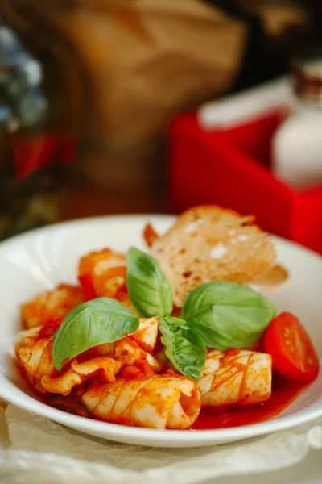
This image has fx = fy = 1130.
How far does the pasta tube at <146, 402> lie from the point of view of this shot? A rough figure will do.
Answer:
528 millimetres
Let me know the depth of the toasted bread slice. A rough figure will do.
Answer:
649 millimetres
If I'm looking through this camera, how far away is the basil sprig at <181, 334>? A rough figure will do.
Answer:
568 millimetres
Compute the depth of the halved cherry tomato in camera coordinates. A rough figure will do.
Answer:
585 millimetres
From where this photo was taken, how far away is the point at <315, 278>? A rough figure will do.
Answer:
654 millimetres
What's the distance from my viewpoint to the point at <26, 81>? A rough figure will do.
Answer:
742 millimetres
